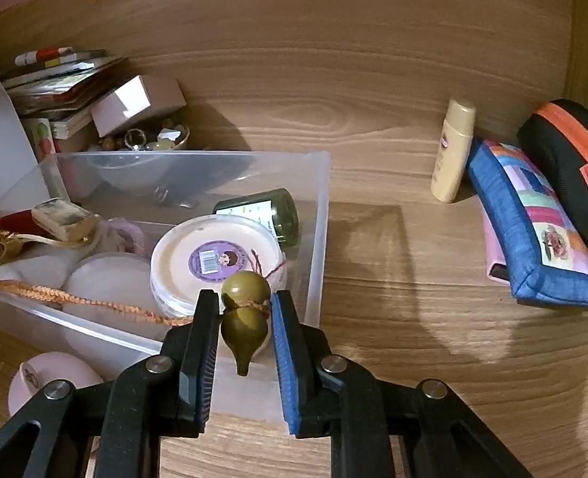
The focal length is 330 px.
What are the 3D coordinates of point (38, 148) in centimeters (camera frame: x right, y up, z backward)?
(-25.3, 9.0, -25.1)

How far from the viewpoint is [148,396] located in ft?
0.207

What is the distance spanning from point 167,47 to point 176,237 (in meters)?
0.243

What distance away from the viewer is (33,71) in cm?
25.6

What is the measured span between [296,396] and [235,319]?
0.045 metres

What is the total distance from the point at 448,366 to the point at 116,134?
34.6 centimetres

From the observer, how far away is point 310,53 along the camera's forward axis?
285 mm

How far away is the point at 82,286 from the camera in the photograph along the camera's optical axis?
0.146m

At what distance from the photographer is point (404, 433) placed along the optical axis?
0.229 ft

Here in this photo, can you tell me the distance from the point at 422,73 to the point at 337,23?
0.096 metres

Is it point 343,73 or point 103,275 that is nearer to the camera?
point 103,275

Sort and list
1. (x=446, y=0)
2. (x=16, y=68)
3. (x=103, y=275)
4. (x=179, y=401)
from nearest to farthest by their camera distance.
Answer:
(x=179, y=401), (x=103, y=275), (x=446, y=0), (x=16, y=68)

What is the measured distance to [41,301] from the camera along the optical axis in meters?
0.124

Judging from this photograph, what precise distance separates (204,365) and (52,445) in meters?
0.042

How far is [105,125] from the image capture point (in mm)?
271

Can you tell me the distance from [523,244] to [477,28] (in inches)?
8.27

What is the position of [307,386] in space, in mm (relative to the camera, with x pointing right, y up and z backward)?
(4, -35, -75)

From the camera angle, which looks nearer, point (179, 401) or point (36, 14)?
point (179, 401)

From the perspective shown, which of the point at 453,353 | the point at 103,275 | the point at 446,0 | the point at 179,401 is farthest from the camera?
the point at 446,0

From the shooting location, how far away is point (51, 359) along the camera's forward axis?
0.453 feet

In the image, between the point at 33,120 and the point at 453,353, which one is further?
the point at 33,120

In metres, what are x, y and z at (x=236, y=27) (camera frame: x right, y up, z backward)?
(-0.049, 0.205, -0.272)

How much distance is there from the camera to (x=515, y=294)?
18.8 cm
